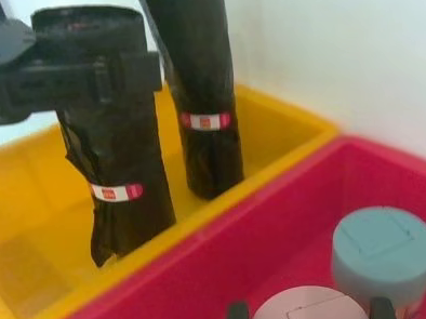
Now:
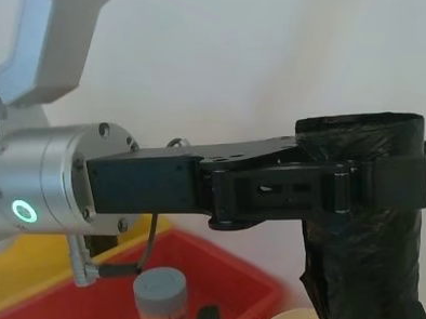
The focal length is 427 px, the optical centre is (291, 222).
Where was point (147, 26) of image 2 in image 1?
out of view
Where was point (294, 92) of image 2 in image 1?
out of view
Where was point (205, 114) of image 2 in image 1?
out of view
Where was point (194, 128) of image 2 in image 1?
out of view
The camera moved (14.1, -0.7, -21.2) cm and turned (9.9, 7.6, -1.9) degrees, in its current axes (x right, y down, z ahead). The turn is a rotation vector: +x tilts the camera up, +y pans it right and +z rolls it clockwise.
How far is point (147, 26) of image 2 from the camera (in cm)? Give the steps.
Match in image 1: out of view, so can't triangulate
Depth ≈ 45.4 cm
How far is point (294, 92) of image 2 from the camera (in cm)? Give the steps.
Match in image 1: out of view, so can't triangulate
Depth ≈ 36.9 cm
